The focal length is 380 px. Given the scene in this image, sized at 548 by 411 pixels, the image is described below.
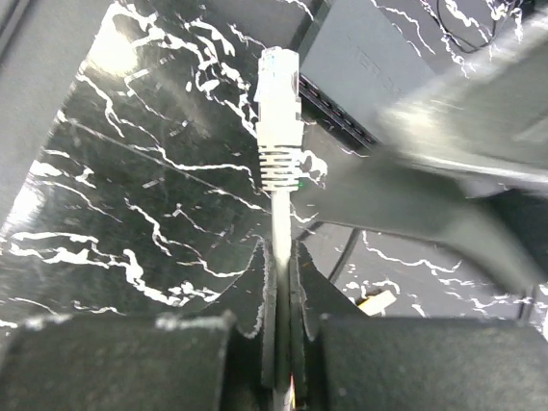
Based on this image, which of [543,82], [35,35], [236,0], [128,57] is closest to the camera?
[543,82]

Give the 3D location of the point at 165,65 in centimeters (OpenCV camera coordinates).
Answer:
(-7.6, -9.7, 26.3)

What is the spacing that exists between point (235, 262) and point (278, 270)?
0.19 metres

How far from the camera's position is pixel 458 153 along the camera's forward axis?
0.09 m

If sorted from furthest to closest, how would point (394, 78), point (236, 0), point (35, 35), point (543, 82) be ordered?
point (394, 78)
point (236, 0)
point (35, 35)
point (543, 82)

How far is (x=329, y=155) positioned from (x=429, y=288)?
0.20 meters

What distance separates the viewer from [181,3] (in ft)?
0.87

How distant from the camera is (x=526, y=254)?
0.540ft

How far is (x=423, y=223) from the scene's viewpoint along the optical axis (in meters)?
0.16

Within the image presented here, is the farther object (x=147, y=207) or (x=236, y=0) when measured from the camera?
(x=236, y=0)

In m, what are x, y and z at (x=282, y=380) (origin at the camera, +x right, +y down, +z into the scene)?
(0.003, 0.051, 0.110)

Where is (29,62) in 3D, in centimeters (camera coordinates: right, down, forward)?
(-14.5, -8.5, 22.6)

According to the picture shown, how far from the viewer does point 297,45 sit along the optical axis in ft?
1.03

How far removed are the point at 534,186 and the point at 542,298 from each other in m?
0.61

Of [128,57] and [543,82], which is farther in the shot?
[128,57]

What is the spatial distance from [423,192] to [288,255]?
0.241ft

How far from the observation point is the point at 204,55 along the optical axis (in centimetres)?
27.6

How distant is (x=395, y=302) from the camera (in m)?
0.40

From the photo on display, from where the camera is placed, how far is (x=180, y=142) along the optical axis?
0.27 m

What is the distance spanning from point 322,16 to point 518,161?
0.27 metres

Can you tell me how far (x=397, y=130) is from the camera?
86mm

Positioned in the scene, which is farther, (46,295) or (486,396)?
(46,295)

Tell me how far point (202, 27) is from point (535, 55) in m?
0.23
